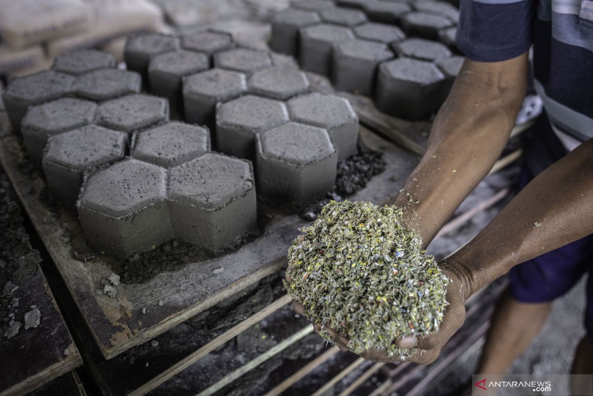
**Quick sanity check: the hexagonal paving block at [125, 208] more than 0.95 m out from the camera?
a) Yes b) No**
a) Yes

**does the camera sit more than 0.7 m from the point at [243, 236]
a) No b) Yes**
b) Yes

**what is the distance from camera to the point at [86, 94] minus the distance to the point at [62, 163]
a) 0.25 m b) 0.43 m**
a) 0.25 m

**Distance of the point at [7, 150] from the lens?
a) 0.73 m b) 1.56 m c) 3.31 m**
b) 1.56 m

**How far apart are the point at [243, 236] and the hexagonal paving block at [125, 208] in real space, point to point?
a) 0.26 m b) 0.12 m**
a) 0.26 m

